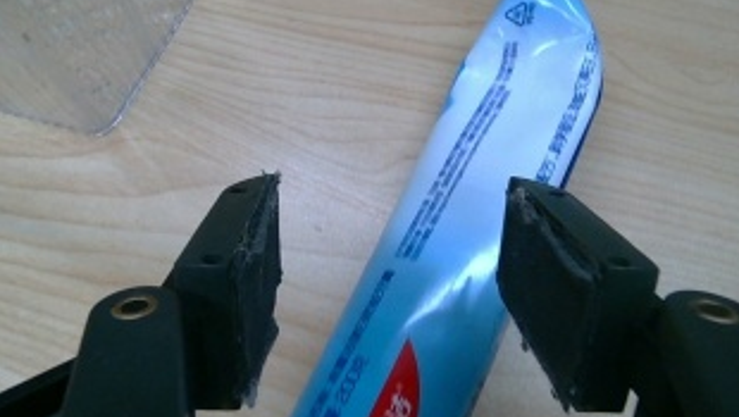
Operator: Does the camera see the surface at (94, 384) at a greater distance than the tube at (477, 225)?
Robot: no
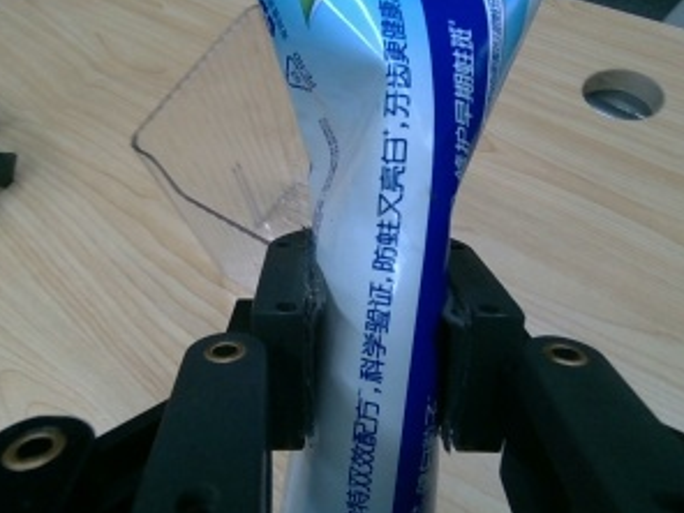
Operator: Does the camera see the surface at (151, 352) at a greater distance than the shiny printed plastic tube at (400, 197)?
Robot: yes
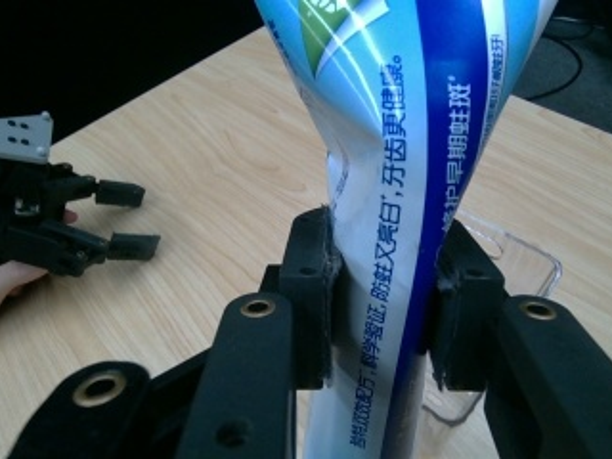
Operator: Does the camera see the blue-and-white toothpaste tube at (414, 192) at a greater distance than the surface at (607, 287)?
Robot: no
